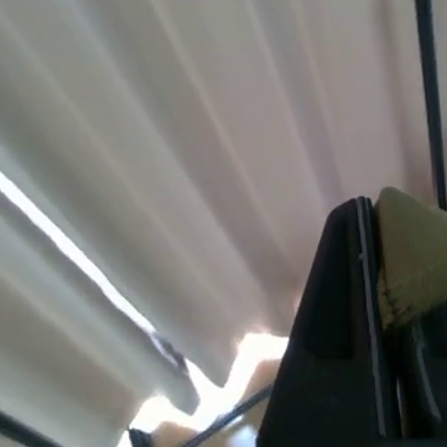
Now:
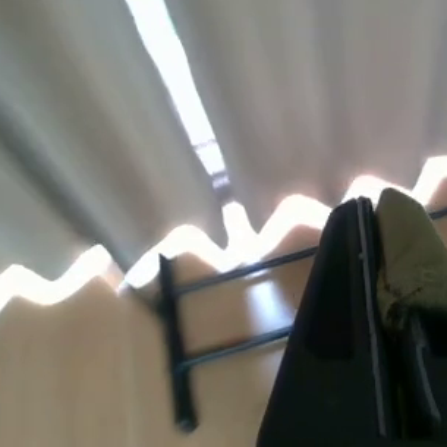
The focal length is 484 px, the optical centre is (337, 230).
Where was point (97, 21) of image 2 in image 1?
[13, 255]
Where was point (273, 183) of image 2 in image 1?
[223, 332]
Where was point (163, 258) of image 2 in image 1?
[141, 434]
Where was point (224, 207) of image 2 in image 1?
[187, 369]
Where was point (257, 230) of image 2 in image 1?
[221, 384]
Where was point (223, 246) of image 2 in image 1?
[191, 411]
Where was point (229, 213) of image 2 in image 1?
[192, 373]
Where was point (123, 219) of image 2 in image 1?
[89, 414]
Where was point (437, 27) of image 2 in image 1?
[315, 160]
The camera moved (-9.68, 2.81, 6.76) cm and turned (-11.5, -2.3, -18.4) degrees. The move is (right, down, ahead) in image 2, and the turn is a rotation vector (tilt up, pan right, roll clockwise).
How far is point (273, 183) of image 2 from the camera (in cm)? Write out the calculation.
In image 1: (223, 332)
Lens distortion: small
With the camera's turn undone = (223, 332) rotated by (11.5, 2.3, 18.4) degrees = (234, 198)
Shift in x = 234 - 273 = -39 px
Pixels from centre = 234 - 337 = -103 px
Depth = (focal length * move right - pixels from centre * move ahead) / shift = (484 * (-9.68) - (-103) * 6.76) / (-39) = (-4685.12 - (-696.28)) / (-39) = -3988.84 / (-39) = 102.3 cm
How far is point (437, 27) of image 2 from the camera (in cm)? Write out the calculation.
In image 1: (315, 160)
Lens distortion: small
With the camera's turn undone = (315, 160) rotated by (11.5, 2.3, 18.4) degrees = (374, 58)
Shift in x = 374 - 437 = -63 px
Pixels from centre = 374 - 337 = 37 px
Depth = (focal length * move right - pixels from centre * move ahead) / shift = (484 * (-9.68) - 37 * 6.76) / (-63) = (-4685.12 - 250.12) / (-63) = -4935.24 / (-63) = 78.3 cm
